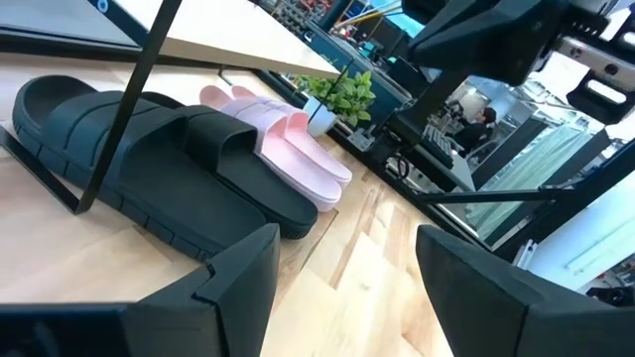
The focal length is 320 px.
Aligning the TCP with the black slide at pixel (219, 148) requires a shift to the left.
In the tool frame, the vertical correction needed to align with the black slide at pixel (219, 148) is 24 mm down.
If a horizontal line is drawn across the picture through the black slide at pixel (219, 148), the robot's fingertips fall below it.
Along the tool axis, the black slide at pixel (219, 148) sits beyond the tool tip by 221 mm.
